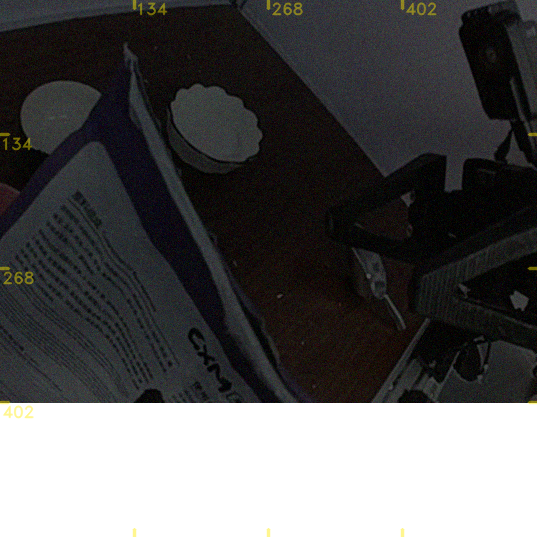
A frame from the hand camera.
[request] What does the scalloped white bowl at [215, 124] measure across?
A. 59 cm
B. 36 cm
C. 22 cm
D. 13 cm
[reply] D.
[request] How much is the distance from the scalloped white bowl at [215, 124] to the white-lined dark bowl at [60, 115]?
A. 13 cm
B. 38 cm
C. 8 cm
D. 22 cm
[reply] D.
